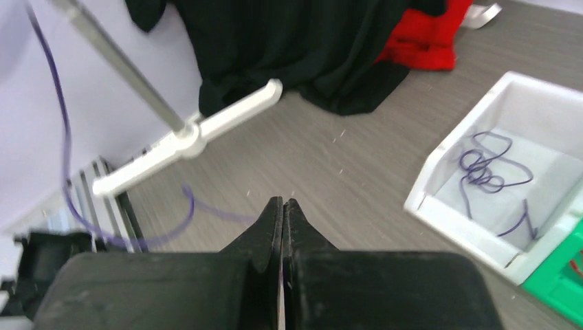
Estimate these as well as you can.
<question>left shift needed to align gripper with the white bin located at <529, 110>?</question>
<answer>no</answer>
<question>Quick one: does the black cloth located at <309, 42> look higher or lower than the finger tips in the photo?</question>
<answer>higher</answer>
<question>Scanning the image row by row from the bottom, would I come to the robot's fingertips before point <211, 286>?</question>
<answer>no</answer>
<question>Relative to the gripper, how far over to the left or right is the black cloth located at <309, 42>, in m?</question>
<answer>right 0.038 m</answer>
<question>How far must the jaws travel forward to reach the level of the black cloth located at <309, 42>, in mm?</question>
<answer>373 mm</answer>
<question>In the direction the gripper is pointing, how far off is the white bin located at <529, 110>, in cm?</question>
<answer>17.4 cm</answer>
